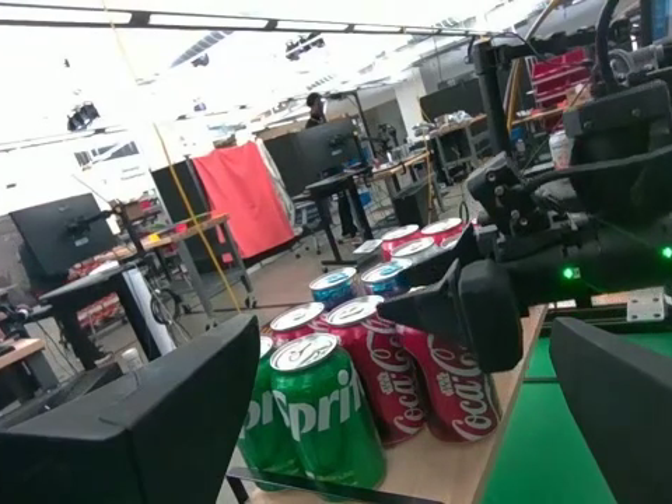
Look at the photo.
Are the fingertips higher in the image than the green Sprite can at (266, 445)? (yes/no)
Yes.

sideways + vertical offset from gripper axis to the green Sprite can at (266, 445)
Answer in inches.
It's 3.5in left and 8.4in down.

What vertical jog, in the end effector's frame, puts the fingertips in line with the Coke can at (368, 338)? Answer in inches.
It's 5.3in down in the gripper's frame.

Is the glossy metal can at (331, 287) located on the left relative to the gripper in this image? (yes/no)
Yes

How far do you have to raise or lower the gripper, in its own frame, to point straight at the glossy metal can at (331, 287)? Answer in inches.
It's 5.1in down.

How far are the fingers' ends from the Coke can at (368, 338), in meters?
Something like 0.265m.

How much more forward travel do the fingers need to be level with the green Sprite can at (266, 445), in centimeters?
19.3cm or so.

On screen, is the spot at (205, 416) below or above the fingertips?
The spot at (205, 416) appears below the fingertips in the photo.

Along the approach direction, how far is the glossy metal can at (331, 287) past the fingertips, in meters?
Roughly 0.319m ahead of the tips.

